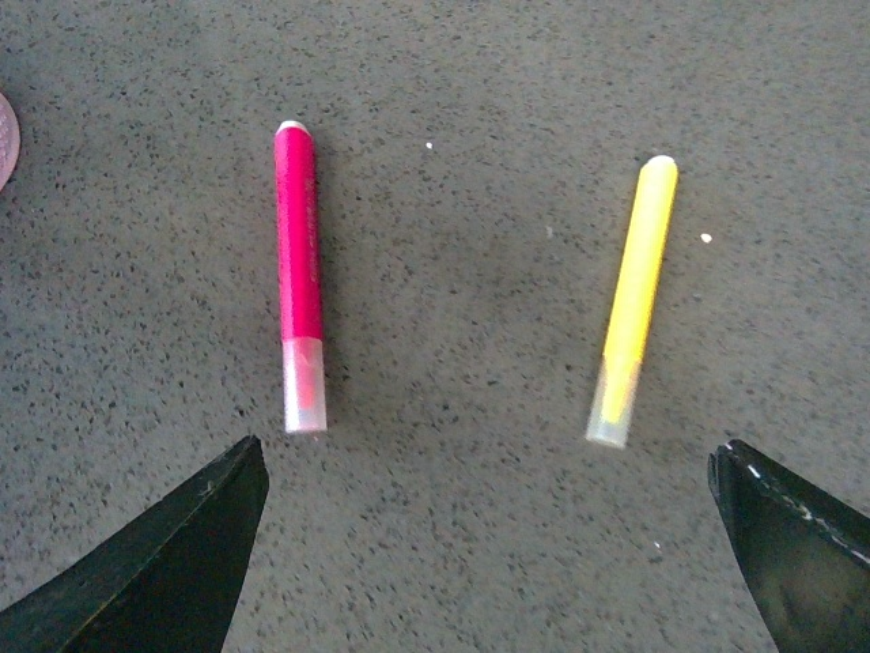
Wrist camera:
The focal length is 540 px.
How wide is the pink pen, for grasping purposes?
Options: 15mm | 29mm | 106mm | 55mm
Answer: 15mm
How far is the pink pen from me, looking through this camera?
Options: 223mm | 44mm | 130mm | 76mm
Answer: 223mm
